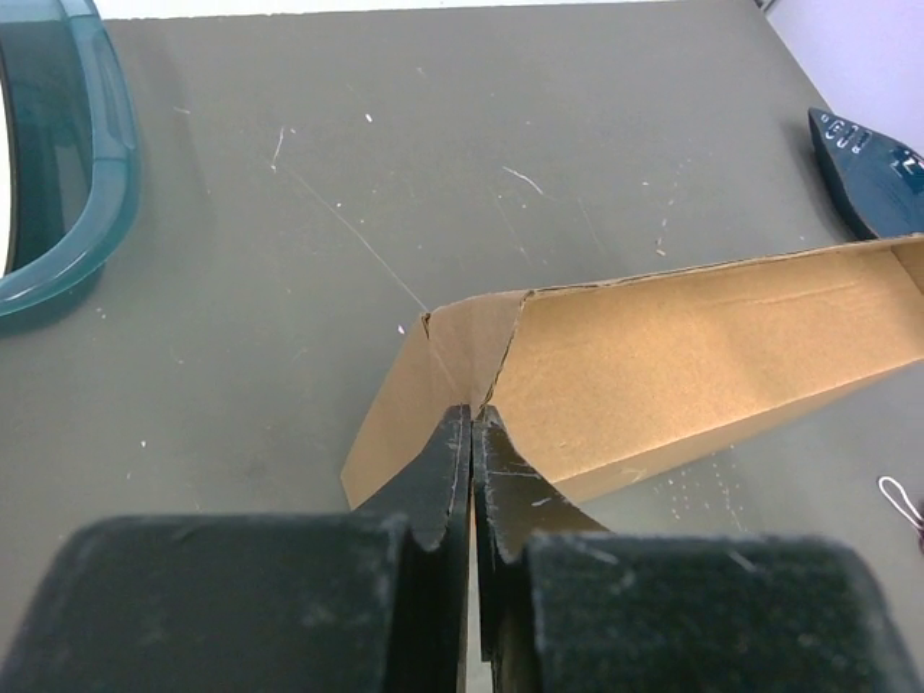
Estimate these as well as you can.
(1) How far is the cardboard at (x=621, y=381) from my fingertips, in millimeters?
Solution: 70mm
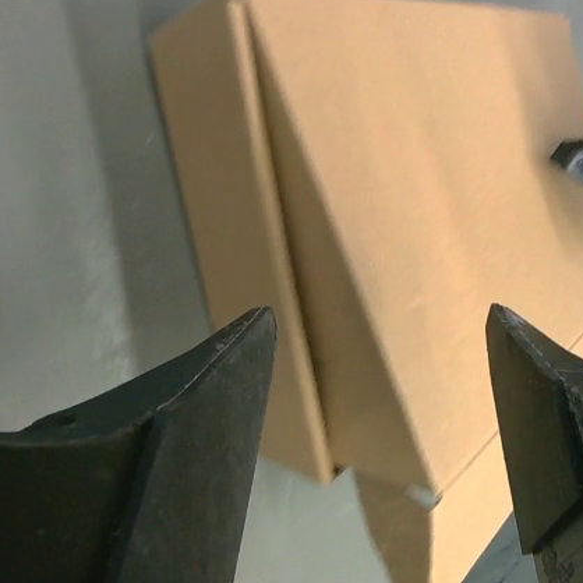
(2) How far is the brown corrugated cardboard paper box at (x=363, y=137) from my fingertips, in millimeters?
Solution: 74mm
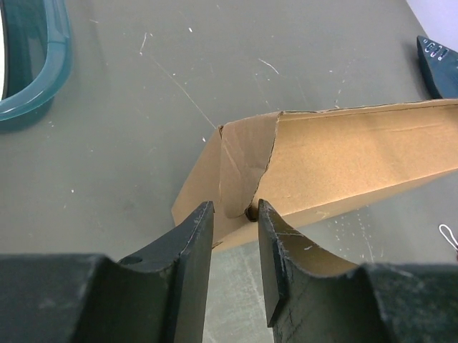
(3) How far is the cardboard at (x=322, y=164) from my fingertips, in millimeters?
Solution: 73mm
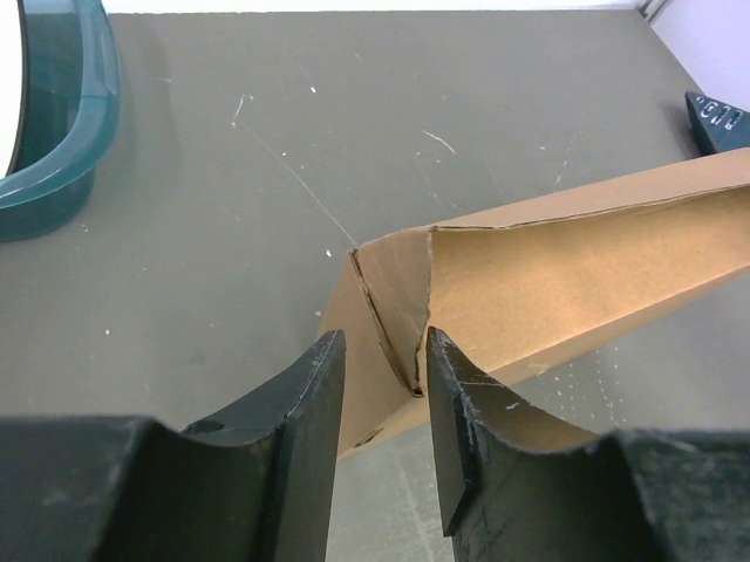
(4) How far is the cardboard at (x=532, y=281) from my fingertips, in millimeters?
Solution: 72mm
